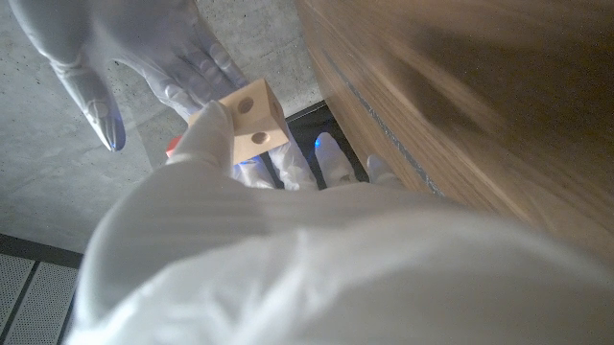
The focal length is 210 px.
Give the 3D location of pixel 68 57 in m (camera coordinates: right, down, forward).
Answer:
(-0.175, -0.083, 0.160)

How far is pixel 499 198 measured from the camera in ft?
0.55

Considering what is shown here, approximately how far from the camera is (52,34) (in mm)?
154

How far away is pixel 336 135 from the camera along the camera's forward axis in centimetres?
73.1

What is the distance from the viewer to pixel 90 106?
17.0cm

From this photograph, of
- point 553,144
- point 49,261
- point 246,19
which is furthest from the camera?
point 49,261

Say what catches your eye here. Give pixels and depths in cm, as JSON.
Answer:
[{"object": "block", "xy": [251, 122], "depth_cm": 12.4}]

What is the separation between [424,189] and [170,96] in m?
0.33

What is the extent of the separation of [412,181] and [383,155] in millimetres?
96

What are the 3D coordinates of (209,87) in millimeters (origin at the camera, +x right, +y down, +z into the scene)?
(-110, -99, 255)

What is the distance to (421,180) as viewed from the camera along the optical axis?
28.8 centimetres

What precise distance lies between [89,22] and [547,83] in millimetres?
300

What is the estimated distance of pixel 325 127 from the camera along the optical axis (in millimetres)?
777

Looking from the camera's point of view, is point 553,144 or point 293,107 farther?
point 293,107

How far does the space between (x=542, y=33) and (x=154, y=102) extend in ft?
3.02

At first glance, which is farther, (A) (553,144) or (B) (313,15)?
(B) (313,15)

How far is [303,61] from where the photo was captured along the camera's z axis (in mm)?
799

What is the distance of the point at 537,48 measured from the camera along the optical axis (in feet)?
0.34
